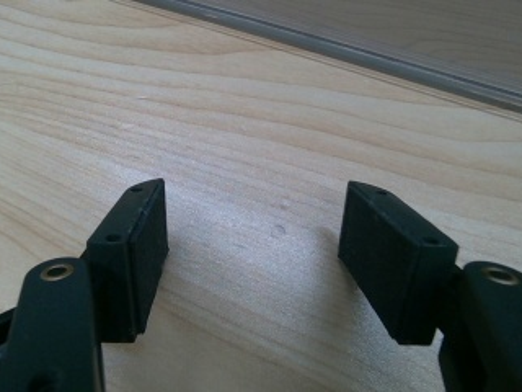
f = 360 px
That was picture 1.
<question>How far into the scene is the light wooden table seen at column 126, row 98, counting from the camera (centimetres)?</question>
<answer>13.7 cm</answer>
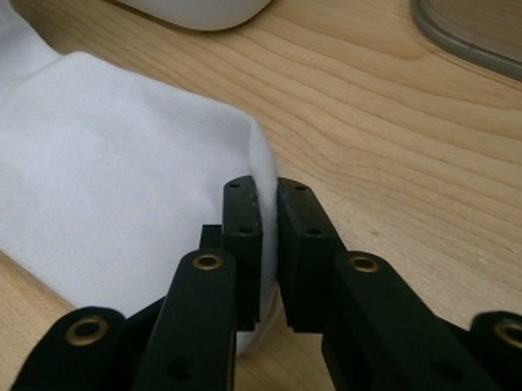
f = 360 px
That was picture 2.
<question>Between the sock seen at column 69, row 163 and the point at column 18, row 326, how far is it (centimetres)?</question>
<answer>5.6 cm</answer>
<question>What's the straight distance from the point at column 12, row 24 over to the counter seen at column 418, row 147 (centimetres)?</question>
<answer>18.5 cm</answer>
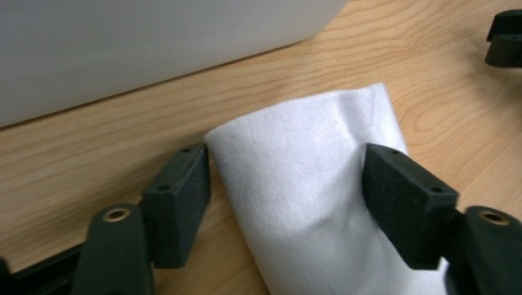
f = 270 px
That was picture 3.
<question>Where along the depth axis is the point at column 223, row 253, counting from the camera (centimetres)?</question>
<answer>13.5 cm</answer>
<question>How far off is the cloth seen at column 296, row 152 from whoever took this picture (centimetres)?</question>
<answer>9.5 cm</answer>
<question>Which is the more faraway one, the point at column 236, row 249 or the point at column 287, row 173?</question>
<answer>the point at column 236, row 249</answer>
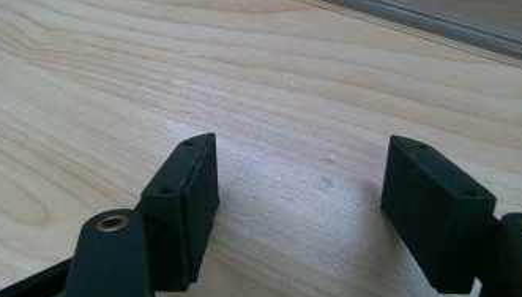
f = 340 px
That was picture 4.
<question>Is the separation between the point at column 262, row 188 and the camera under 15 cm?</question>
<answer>yep</answer>
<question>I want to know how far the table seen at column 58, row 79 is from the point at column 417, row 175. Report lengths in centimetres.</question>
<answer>13.5 cm</answer>
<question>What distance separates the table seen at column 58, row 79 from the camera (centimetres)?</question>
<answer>13.8 cm</answer>
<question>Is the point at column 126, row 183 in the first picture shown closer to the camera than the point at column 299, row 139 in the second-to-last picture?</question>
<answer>nope</answer>
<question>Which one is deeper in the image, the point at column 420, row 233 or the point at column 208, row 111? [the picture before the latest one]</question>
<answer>the point at column 208, row 111</answer>
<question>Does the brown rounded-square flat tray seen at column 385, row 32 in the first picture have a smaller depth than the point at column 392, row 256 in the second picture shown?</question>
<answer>nope</answer>
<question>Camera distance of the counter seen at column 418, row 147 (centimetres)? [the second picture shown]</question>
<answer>13.6 cm</answer>
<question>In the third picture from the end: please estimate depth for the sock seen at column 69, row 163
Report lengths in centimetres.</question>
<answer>12.0 cm</answer>
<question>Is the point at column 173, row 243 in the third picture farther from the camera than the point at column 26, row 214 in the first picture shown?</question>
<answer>nope</answer>
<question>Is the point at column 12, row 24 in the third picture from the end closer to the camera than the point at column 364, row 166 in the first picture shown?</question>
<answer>nope</answer>
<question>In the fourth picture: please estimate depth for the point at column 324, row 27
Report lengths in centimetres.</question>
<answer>15.1 cm</answer>
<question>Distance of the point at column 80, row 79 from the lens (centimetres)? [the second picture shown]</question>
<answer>13.8 cm</answer>
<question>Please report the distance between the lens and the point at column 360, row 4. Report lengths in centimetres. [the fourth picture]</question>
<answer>15.7 cm</answer>
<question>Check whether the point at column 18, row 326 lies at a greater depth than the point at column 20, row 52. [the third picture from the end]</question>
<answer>nope</answer>
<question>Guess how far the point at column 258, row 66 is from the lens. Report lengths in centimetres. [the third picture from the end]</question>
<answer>15.6 cm</answer>
